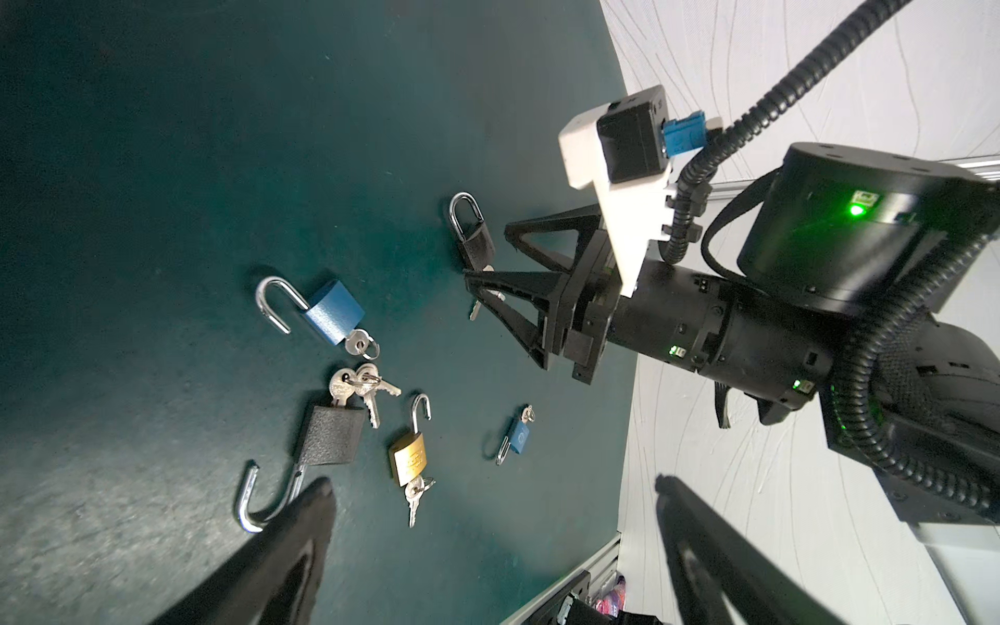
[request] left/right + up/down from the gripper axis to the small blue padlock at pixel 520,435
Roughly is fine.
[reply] To center the small blue padlock at pixel 520,435 on the tool axis, the gripper moves 3 centimetres right and 18 centimetres down.
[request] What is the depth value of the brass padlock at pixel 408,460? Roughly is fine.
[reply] The camera sees the brass padlock at pixel 408,460 at a depth of 23 centimetres.
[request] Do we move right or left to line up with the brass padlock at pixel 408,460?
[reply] To reach the brass padlock at pixel 408,460, the hand has to go left.
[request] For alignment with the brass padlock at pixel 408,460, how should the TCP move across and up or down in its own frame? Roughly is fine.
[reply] To center the brass padlock at pixel 408,460 on the tool axis, the gripper moves 6 centimetres left and 11 centimetres down.
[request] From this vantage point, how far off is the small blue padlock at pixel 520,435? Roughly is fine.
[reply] The distance between the lens and the small blue padlock at pixel 520,435 is 35 centimetres.
